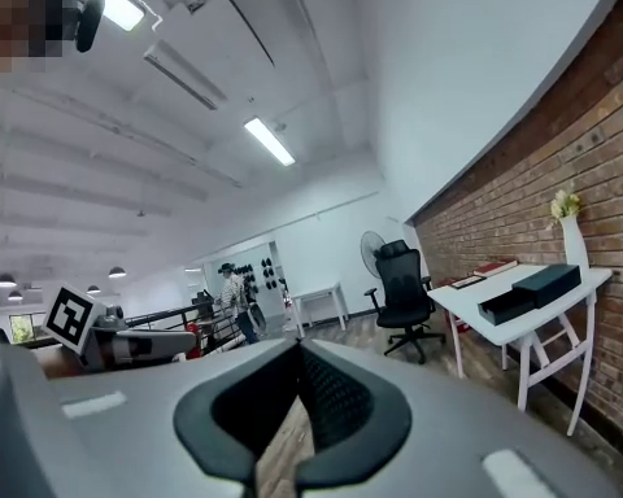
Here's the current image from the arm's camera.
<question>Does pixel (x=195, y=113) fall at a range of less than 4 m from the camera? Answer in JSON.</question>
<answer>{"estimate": true}</answer>
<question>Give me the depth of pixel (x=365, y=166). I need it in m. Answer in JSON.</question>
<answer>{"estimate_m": 3.54}</answer>
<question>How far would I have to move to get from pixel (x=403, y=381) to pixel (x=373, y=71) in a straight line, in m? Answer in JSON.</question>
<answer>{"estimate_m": 2.60}</answer>
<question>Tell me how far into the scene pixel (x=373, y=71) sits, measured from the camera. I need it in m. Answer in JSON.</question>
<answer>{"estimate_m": 1.64}</answer>
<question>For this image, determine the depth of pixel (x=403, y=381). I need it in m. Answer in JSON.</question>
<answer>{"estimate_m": 0.06}</answer>
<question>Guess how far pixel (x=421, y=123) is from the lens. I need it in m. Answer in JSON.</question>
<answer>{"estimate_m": 1.32}</answer>
